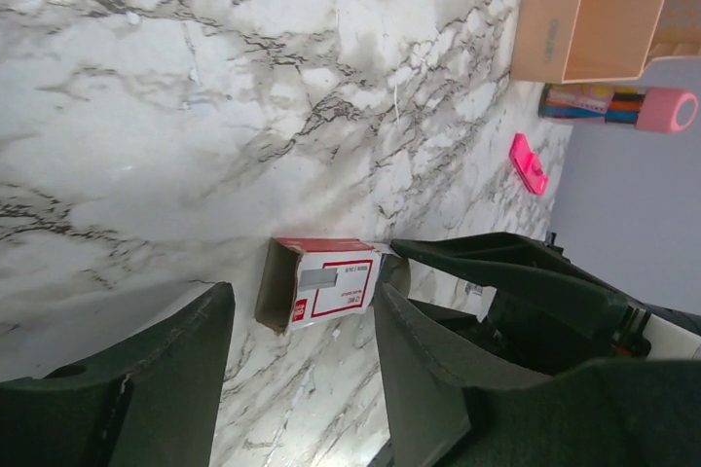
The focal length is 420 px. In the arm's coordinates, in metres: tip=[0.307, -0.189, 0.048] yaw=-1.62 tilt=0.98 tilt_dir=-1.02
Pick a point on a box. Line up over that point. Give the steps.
Box: at (320, 272)
Going straight down, the gripper lands at: (236, 264)
Offset right in the image ~ 0.035 m
Offset up in the image ~ -0.012 m
Image right, in the arm's axes = (cos(yaw), sin(yaw)) = (cos(-1.62), sin(-1.62)) = (-0.049, -0.999)
Image up, in the arm's axes = (-sin(yaw), cos(yaw)) = (0.999, -0.049)
Move = offset right * image right + offset up * image up = 0.035 * (-0.049, -0.999) + (-0.012) * (0.999, -0.049) = (-0.014, -0.034) m
Goal = tip + move = (0.307, -0.189) + (-0.014, -0.034) = (0.293, -0.223) m
Distance to move = sqrt((-0.014)**2 + (-0.034)**2) = 0.037 m
Already lined up (within 0.02 m)? 0.037 >= 0.02, so no
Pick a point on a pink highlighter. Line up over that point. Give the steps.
Pink highlighter: at (524, 158)
Going straight down, the gripper lands at: (236, 264)
Offset right in the image ~ 0.397 m
Offset up in the image ~ -0.017 m (measured in the arm's xy plane; from this camera angle, the point appears above the landing spot)
Image right, in the arm's axes = (cos(yaw), sin(yaw)) = (cos(-1.62), sin(-1.62)) = (-0.049, -0.999)
Image up, in the arm's axes = (-sin(yaw), cos(yaw)) = (0.999, -0.049)
Move = offset right * image right + offset up * image up = 0.397 * (-0.049, -0.999) + (-0.017) * (0.999, -0.049) = (-0.036, -0.396) m
Goal = tip + move = (0.307, -0.189) + (-0.036, -0.396) = (0.271, -0.585) m
Distance to move = sqrt((-0.036)**2 + (-0.396)**2) = 0.398 m
Already lined up (within 0.02 m)? 0.398 >= 0.02, so no
